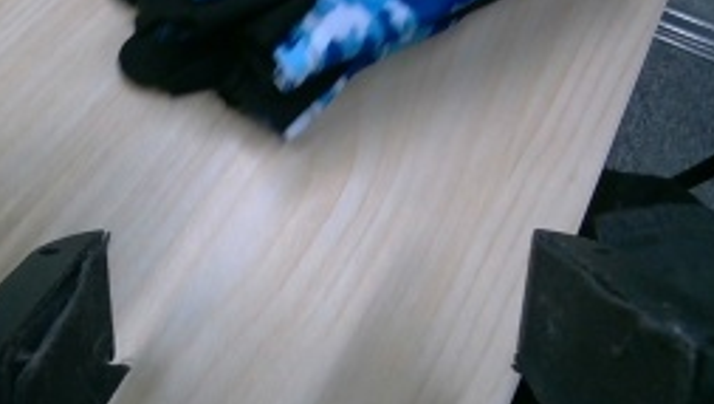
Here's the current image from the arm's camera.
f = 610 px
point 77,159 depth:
13 centimeters.
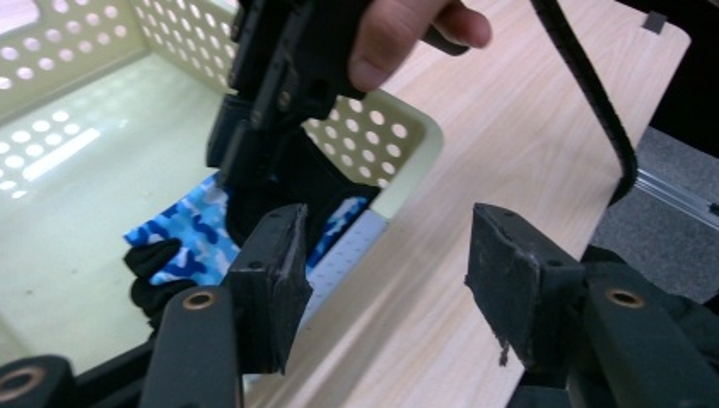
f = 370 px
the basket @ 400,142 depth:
21 centimeters.
